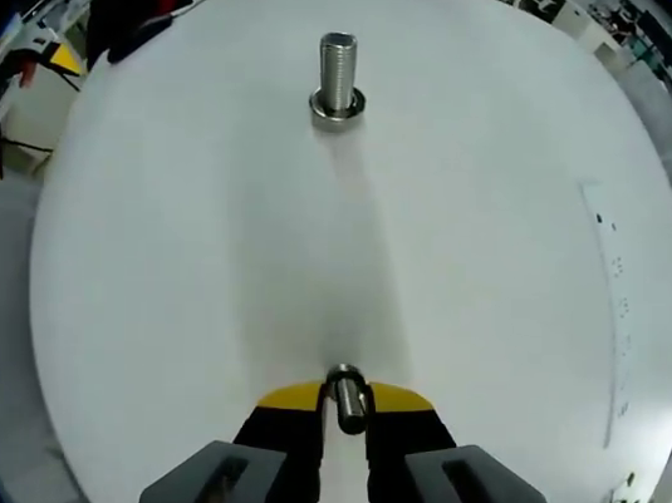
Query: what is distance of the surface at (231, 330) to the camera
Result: Depth: 136 millimeters.
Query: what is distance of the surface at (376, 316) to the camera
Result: Depth: 140 millimeters.
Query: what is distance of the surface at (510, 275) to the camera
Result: Depth: 147 millimeters.
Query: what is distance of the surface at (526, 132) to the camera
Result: Depth: 178 millimeters.
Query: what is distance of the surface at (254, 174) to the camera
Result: Depth: 158 millimeters.
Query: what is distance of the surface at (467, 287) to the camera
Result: Depth: 145 millimeters.
